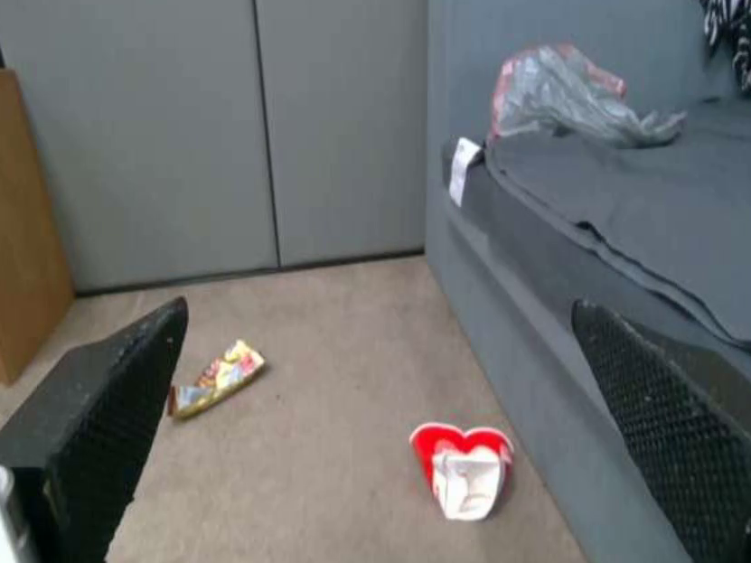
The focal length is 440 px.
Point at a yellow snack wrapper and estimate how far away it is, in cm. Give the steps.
Location: (230, 371)
Edges: (204, 370), (224, 398)
Size in pixels = √((224 − 204)² + (398 − 370)²) = 34 px
Real size ≈ 7.2 cm
Distance = focal length × real size ÷ size in pixels = 440 × 7.2 ÷ 34 = 93.2 cm
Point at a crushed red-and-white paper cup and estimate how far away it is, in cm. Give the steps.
Location: (465, 464)
Edges: (422, 468), (507, 477)
Size in pixels = √((507 − 422)² + (477 − 468)²) = 85 px
Real size ≈ 12.8 cm
Distance = focal length × real size ÷ size in pixels = 440 × 12.8 ÷ 85 = 66.3 cm
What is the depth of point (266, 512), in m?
0.673
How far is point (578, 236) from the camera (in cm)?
51.8
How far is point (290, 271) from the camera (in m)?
1.307
